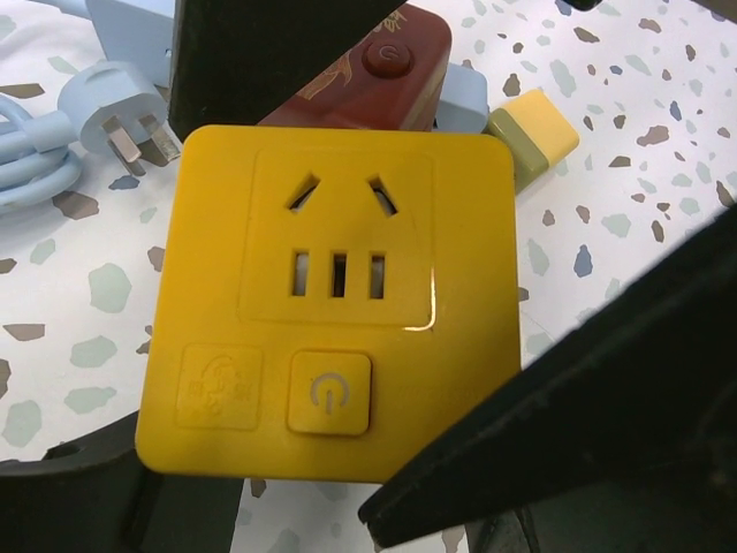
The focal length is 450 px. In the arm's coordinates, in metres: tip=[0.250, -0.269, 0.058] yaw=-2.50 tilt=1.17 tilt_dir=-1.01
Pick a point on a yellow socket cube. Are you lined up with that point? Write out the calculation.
Yellow socket cube: pixel (334, 300)
Spot straight below the gripper: (351, 354)
Error right in the picture: about -0.016 m
Error up in the picture: about -0.004 m
Picture right, in the arm's axes = (cos(yaw), sin(yaw)) = (cos(-2.50), sin(-2.50)) = (-0.801, -0.598)
Picture up, in the arm's axes = (-sin(yaw), cos(yaw)) = (0.598, -0.801)
Move = error right * picture right + error up * picture up = -0.016 * (-0.801, -0.598) + (-0.004) * (0.598, -0.801) = (0.010, 0.013) m
New position = tip + move = (0.250, -0.269) + (0.010, 0.013) = (0.260, -0.256) m
Length of the move = sqrt(0.010^2 + 0.013^2) = 0.016 m
Lined up (within 0.02 m)? 0.016 < 0.02, so yes
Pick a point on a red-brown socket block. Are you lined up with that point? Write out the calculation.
Red-brown socket block: pixel (374, 63)
Spot straight below the gripper: (351, 354)
Error right in the picture: about -0.002 m
Error up in the picture: about 0.075 m
Picture right, in the arm's axes = (cos(yaw), sin(yaw)) = (cos(-2.50), sin(-2.50)) = (-0.801, -0.598)
Picture up, in the arm's axes = (-sin(yaw), cos(yaw)) = (0.598, -0.801)
Move = error right * picture right + error up * picture up = -0.002 * (-0.801, -0.598) + 0.075 * (0.598, -0.801) = (0.046, -0.059) m
New position = tip + move = (0.250, -0.269) + (0.046, -0.059) = (0.296, -0.328) m
Length of the move = sqrt(0.046^2 + (-0.059)^2) = 0.075 m
Lined up (within 0.02 m)? 0.075 >= 0.02, so no
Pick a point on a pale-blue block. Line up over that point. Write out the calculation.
Pale-blue block: pixel (463, 98)
Spot straight below the gripper: (351, 354)
Error right in the picture: about 0.048 m
Error up in the picture: about 0.114 m
Picture right, in the arm's axes = (cos(yaw), sin(yaw)) = (cos(-2.50), sin(-2.50)) = (-0.801, -0.598)
Picture up, in the arm's axes = (-sin(yaw), cos(yaw)) = (0.598, -0.801)
Move = error right * picture right + error up * picture up = 0.048 * (-0.801, -0.598) + 0.114 * (0.598, -0.801) = (0.030, -0.120) m
New position = tip + move = (0.250, -0.269) + (0.030, -0.120) = (0.280, -0.389) m
Length of the move = sqrt(0.030^2 + (-0.120)^2) = 0.124 m
Lined up before the move (within 0.02 m)? 0.124 >= 0.02, so no
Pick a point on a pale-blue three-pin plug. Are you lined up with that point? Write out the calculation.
Pale-blue three-pin plug: pixel (115, 110)
Spot straight below the gripper: (351, 354)
Error right in the picture: about -0.089 m
Error up in the picture: about 0.089 m
Picture right, in the arm's axes = (cos(yaw), sin(yaw)) = (cos(-2.50), sin(-2.50)) = (-0.801, -0.598)
Picture up, in the arm's axes = (-sin(yaw), cos(yaw)) = (0.598, -0.801)
Move = error right * picture right + error up * picture up = -0.089 * (-0.801, -0.598) + 0.089 * (0.598, -0.801) = (0.125, -0.018) m
New position = tip + move = (0.250, -0.269) + (0.125, -0.018) = (0.375, -0.287) m
Length of the move = sqrt(0.125^2 + (-0.018)^2) = 0.126 m
Lined up (within 0.02 m)? 0.126 >= 0.02, so no
